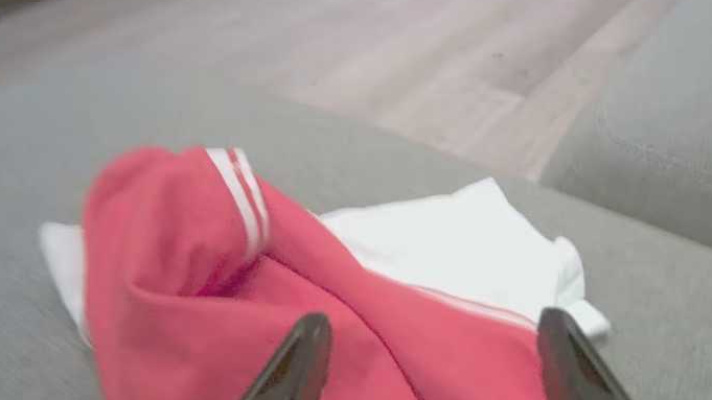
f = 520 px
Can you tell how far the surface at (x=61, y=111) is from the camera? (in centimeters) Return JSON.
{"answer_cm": 41.8}
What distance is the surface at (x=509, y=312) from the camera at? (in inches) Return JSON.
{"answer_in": 7.7}
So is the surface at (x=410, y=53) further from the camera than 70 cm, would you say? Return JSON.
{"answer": true}
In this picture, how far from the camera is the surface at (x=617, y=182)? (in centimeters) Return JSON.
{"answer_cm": 39.7}
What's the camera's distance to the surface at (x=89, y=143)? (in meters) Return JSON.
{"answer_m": 0.368}
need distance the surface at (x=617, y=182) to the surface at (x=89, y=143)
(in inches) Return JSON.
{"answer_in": 15.1}
